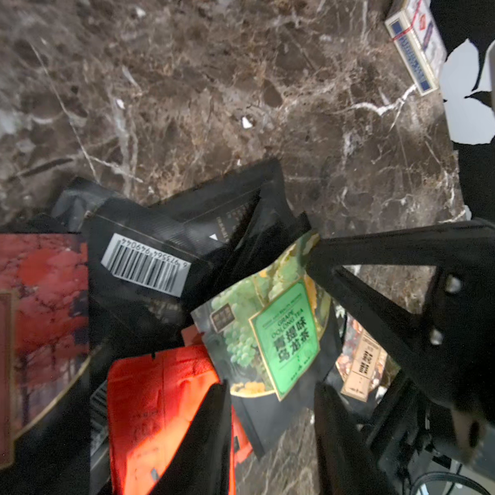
Operator: how far do I still have to push forward to be even with the green-faced tea bag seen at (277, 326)
No need to be exact.
Robot: Along the gripper's pointing direction, the green-faced tea bag lies ahead of the fingertips by 0.04 metres.
